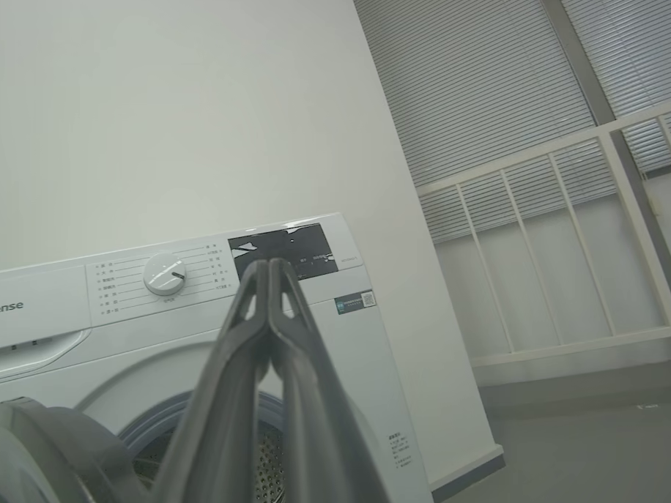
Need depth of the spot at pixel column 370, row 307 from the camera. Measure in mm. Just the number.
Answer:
560
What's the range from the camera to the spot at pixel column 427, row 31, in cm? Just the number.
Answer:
165.5
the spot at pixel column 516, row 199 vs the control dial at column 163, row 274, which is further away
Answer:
spot at pixel column 516, row 199
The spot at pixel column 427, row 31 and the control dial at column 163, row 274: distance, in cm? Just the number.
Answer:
170.4
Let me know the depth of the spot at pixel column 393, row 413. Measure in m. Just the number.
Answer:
0.541
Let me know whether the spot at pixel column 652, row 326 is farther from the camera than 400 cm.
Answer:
nope
